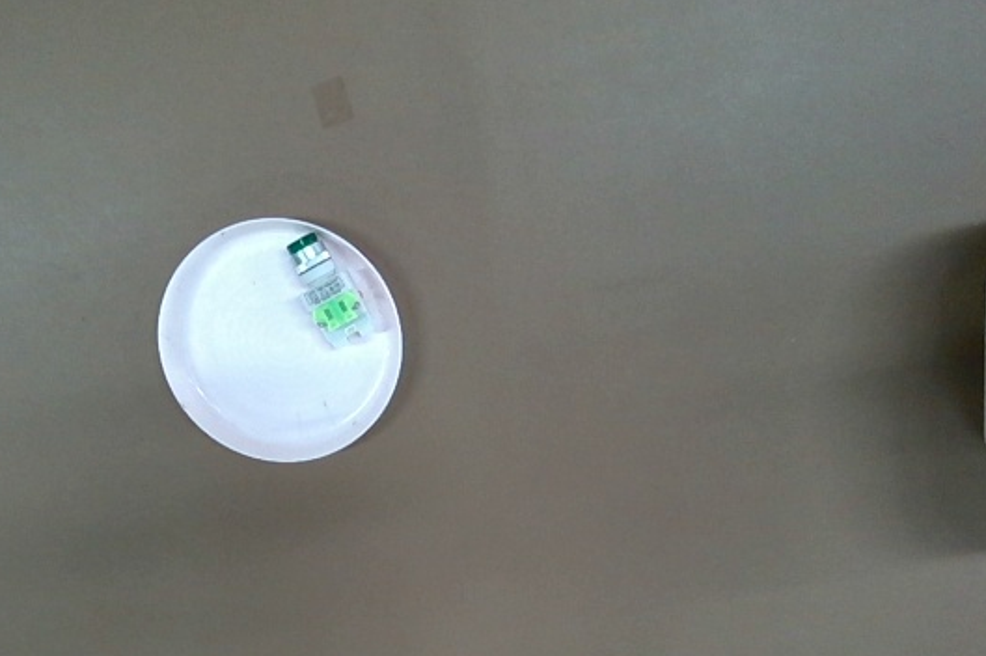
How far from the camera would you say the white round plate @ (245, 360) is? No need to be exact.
Looks like 558 mm.

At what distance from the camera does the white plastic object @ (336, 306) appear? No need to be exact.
It's about 519 mm away.

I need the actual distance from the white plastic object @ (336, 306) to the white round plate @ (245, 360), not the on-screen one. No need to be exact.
That's roughly 91 mm.

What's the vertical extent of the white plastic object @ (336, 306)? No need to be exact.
It's 27 mm tall.

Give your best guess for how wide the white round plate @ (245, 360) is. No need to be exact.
I'd estimate 184 mm.

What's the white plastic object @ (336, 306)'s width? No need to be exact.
Around 37 mm across.

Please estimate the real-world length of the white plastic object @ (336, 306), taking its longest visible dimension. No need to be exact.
It comes to about 85 mm.

